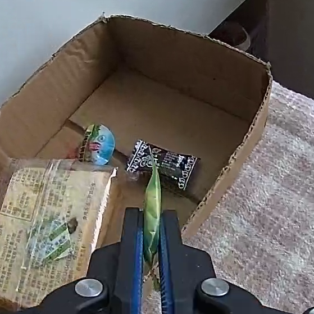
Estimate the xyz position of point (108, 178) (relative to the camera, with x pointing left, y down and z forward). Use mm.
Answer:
(33, 15, 231)

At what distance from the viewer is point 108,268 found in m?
0.094

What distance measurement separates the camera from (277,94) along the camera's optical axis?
0.282 meters

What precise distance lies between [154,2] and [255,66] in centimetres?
22.3

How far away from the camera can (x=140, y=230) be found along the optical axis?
0.372ft

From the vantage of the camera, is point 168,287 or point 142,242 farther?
point 142,242

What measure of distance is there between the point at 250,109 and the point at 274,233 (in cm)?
9.6

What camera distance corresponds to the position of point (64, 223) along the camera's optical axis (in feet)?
0.705

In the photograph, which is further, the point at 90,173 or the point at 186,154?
the point at 186,154

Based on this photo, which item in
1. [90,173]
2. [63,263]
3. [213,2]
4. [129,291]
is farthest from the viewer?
[213,2]

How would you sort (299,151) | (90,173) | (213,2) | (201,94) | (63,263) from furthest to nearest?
1. (213,2)
2. (201,94)
3. (299,151)
4. (90,173)
5. (63,263)

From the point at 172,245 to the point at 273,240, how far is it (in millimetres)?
147

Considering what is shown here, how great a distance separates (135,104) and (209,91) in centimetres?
6.7

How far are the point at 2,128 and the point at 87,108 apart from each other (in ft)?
0.267

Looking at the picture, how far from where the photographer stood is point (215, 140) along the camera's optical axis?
0.267 metres

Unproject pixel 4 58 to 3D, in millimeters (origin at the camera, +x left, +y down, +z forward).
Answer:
(140, -89, 287)

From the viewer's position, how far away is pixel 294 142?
0.257 m

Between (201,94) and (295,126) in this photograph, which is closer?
(295,126)

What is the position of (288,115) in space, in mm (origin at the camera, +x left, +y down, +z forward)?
(-107, -33, 267)

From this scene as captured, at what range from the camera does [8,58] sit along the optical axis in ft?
0.953

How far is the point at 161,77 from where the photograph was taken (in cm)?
30.4

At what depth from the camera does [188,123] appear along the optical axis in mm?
281

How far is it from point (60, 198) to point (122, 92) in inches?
5.03
